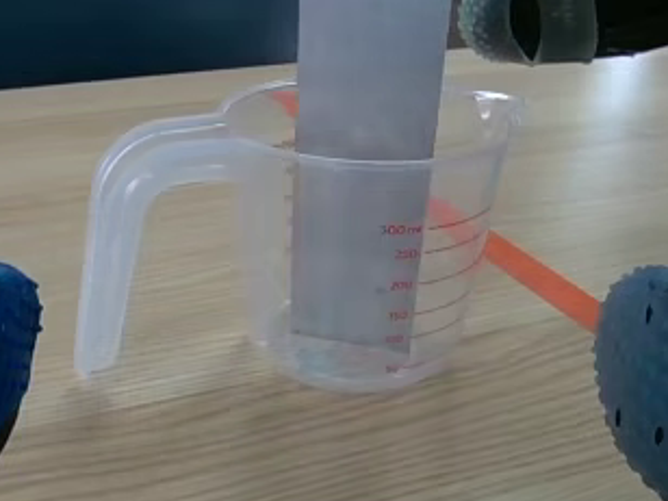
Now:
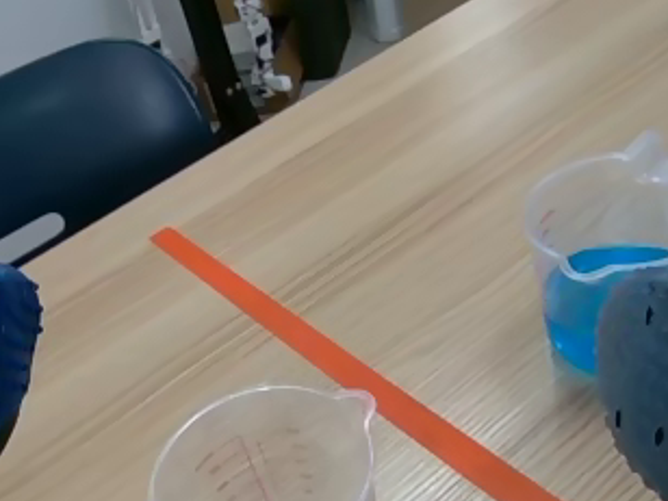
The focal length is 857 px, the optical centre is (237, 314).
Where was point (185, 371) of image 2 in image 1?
hidden
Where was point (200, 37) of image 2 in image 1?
hidden
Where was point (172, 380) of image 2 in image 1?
hidden
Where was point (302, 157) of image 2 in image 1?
hidden
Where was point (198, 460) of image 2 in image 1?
[277, 138]
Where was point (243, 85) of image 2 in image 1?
hidden
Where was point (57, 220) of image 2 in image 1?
hidden
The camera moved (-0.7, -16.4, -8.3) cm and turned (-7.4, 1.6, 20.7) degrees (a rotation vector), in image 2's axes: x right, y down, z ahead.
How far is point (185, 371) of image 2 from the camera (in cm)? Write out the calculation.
Match in image 1: hidden, so can't triangulate
Depth by eye ≈ 52.9 cm
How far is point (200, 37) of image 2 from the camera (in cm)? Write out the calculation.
Match in image 1: hidden, so can't triangulate
Depth by eye ≈ 205.5 cm
